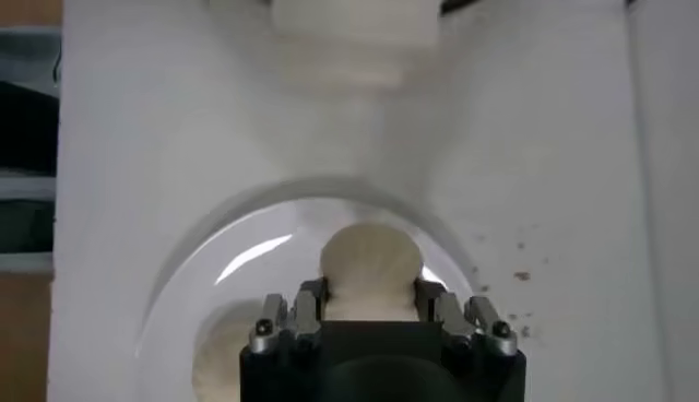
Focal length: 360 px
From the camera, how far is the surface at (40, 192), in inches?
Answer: 30.0 inches.
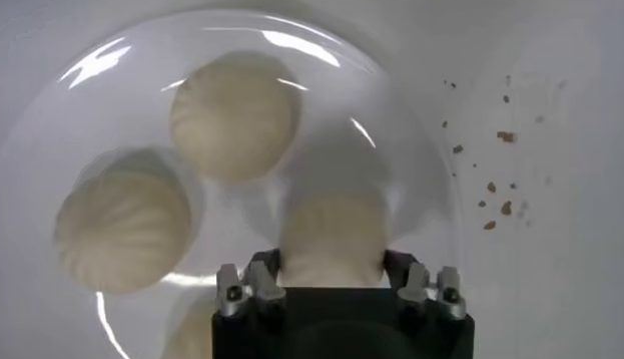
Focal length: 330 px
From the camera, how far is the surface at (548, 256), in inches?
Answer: 9.6 inches.
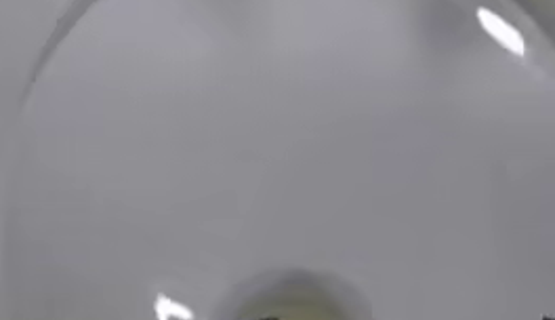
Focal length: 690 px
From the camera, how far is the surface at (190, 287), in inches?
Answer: 13.9 inches.
